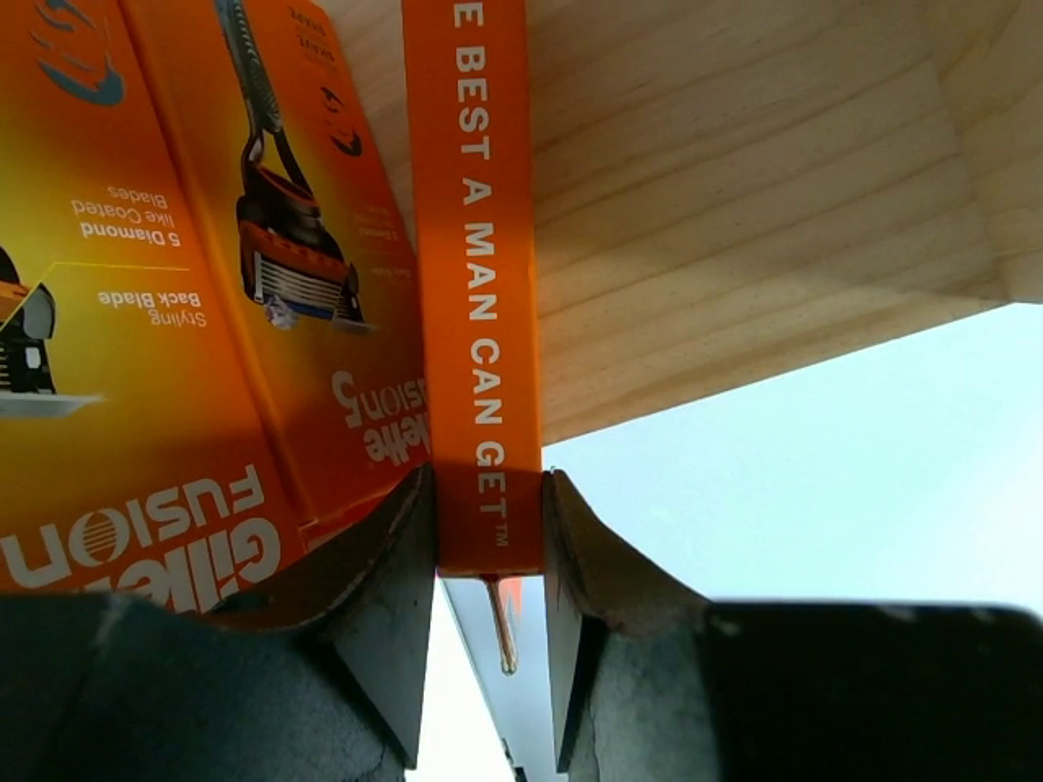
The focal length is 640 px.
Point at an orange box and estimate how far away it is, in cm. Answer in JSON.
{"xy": [465, 48], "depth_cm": 11.9}
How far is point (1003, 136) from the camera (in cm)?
15.7
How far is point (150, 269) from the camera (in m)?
0.135
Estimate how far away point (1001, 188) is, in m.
0.166
